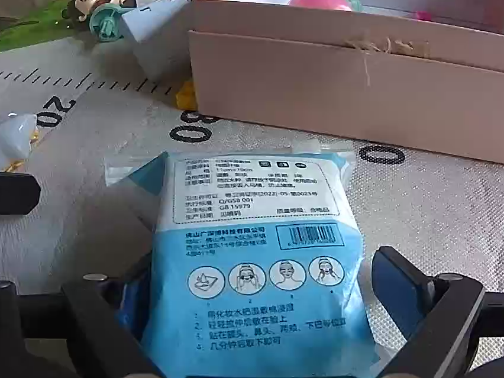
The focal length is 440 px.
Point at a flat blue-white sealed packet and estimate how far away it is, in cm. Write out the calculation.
Position in the image: (254, 260)
Opposite edges: (151, 271), (361, 267)
Size in the image = √((361 − 151)² + (271 − 267)²) = 210 px
True size ≈ 5.4 cm
Depth = focal length × true size ÷ size in the image = 440 × 5.4 ÷ 210 = 11.3 cm
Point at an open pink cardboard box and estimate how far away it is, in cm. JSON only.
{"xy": [384, 83], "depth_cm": 20.0}
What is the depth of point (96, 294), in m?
0.084
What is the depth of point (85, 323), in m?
0.072
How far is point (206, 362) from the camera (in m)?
0.093
